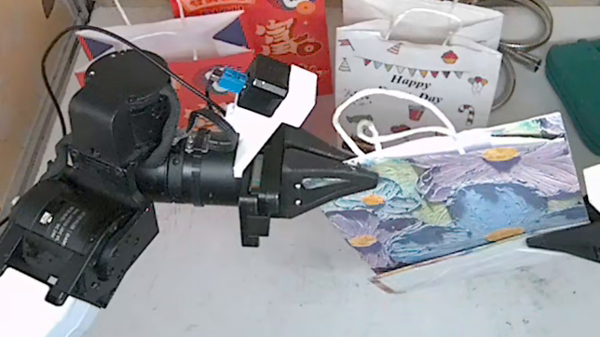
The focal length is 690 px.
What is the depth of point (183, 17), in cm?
84.1
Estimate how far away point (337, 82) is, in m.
0.916
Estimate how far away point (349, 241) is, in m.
0.615
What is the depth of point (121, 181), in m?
0.474
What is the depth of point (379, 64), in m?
0.872
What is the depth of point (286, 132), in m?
0.523
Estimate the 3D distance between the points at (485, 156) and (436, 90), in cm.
37.7
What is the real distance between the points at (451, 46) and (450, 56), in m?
0.013
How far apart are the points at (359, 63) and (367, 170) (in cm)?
35.2
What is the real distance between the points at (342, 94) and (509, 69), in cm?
32.7
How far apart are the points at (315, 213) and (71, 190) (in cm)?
18.1
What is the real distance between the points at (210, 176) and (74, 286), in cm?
11.7
